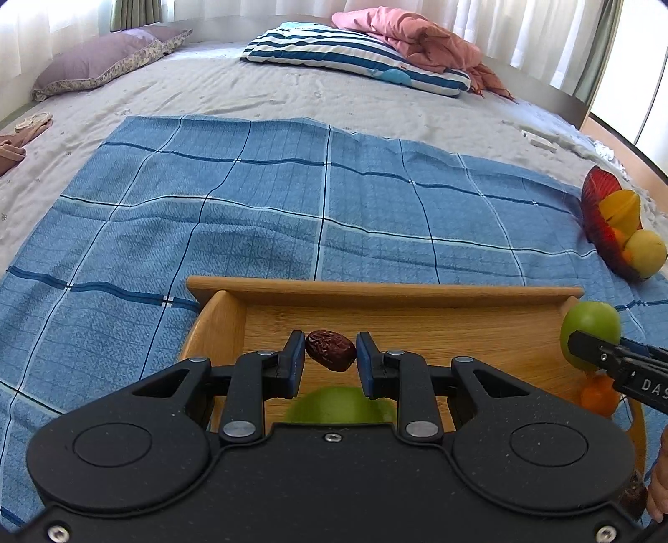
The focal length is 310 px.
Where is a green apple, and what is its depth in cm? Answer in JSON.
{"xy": [340, 404], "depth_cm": 11.9}
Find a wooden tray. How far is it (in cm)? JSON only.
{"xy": [384, 288], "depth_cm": 22.0}
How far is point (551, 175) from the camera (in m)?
0.533
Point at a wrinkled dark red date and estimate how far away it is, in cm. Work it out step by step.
Location: (331, 350)
Edges: (320, 364), (339, 333)
Size in the image = √((339 - 320)² + (364 - 333)²) = 36 px
True size ≈ 1.7 cm
Distance from the camera = focal length × true size / size in the image = 310 × 1.7 / 36 = 14.6 cm
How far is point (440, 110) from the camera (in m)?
0.659
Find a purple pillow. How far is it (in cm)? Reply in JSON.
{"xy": [105, 59], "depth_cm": 61.7}
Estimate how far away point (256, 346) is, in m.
0.192
